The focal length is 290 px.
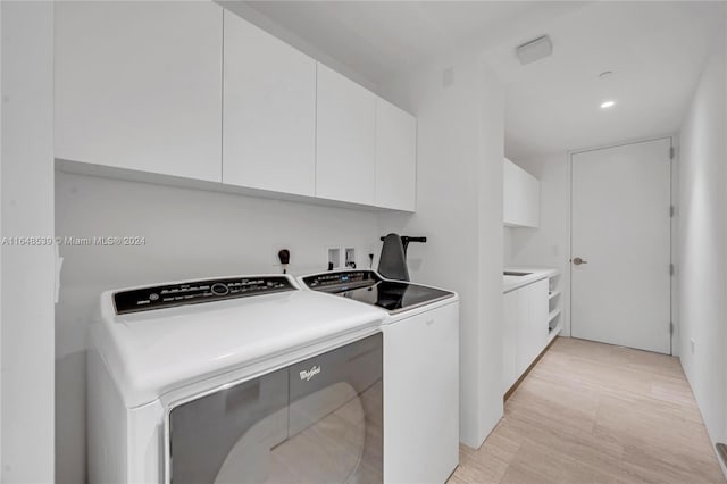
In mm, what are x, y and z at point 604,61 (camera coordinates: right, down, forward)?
(1513, -1129, 1825)

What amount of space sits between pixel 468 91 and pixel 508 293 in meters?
1.42

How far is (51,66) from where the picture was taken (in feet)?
1.35

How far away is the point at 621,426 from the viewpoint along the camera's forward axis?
193 centimetres

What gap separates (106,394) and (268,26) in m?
1.79

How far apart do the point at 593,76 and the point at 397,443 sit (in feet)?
8.41

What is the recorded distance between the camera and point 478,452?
5.59 ft

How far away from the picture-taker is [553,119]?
2.75m

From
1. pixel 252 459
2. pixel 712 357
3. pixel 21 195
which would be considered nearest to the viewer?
pixel 21 195

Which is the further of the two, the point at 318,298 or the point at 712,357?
the point at 712,357

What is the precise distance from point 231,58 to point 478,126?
52.9 inches

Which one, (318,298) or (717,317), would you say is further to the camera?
(717,317)

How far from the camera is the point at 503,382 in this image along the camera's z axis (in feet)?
7.00

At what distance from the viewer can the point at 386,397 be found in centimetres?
110

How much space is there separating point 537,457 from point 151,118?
2435 millimetres

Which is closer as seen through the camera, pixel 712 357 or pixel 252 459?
pixel 252 459

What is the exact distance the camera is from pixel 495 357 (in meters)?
1.91

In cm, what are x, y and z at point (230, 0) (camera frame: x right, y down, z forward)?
(-66, -119, 144)

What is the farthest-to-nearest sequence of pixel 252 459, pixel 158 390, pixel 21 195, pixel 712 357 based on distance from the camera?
pixel 712 357
pixel 252 459
pixel 158 390
pixel 21 195

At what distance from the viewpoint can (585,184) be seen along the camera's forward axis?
11.7ft

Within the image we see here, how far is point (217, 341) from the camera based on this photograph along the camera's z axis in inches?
27.7

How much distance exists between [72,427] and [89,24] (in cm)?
130

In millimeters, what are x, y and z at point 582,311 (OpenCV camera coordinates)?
(2692, 860, 3584)
